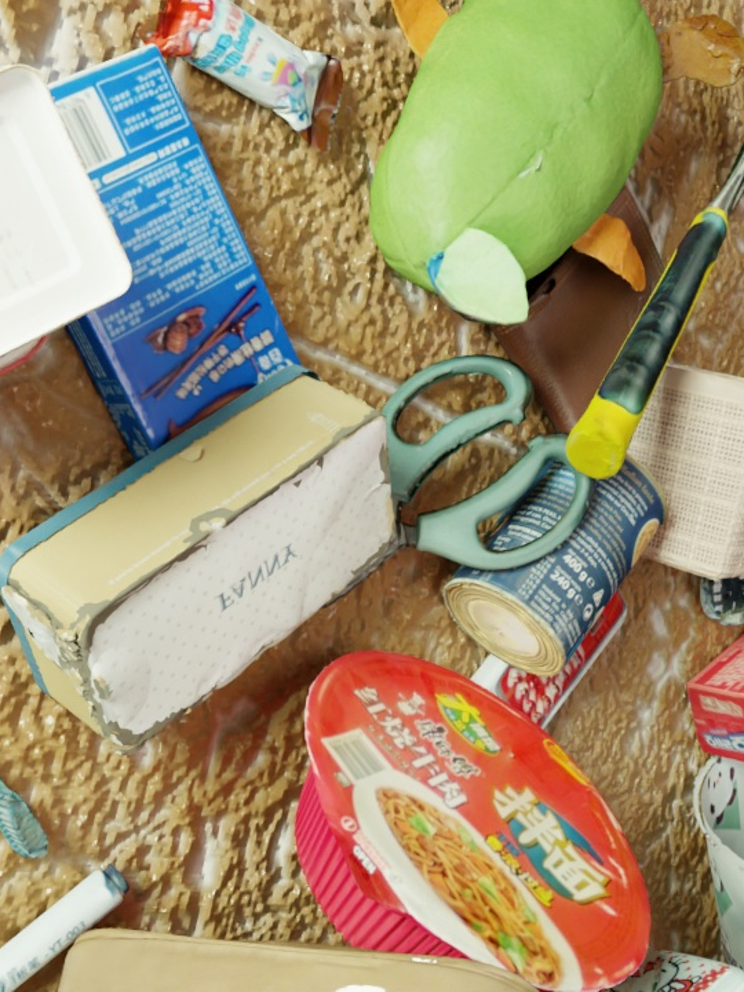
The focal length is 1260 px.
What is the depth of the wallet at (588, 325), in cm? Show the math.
Edge pixels: (642, 212), (510, 359)
Real size ≈ 11.2 cm
Size in pixels = √((642 − 510)² + (359 − 212)²) = 198 px
Depth = focal length × real size ÷ size in pixels = 1260 × 11.2 ÷ 198 = 71.3 cm
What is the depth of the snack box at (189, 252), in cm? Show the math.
Edge pixels: (62, 81), (210, 413)
Real size ≈ 15.2 cm
Size in pixels = √((210 − 62)² + (413 − 81)²) = 363 px
Depth = focal length × real size ÷ size in pixels = 1260 × 15.2 ÷ 363 = 52.8 cm
